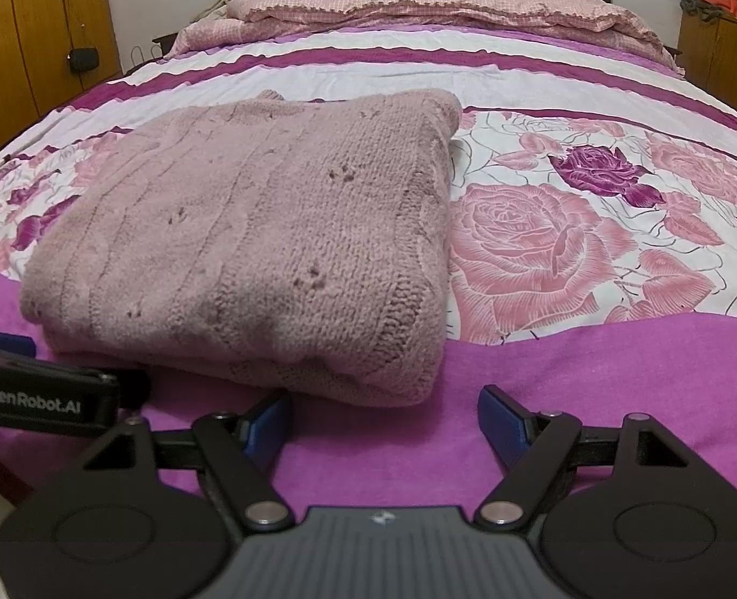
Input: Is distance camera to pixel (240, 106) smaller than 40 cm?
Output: Yes
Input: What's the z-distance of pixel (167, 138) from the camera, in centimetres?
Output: ~22.7 cm
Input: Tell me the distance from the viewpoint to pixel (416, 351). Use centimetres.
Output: ~12.2 cm
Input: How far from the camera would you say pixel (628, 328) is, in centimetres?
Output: ~14.8 cm
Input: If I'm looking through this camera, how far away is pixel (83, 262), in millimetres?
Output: ~153 mm
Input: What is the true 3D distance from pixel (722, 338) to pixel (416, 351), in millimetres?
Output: ~154 mm
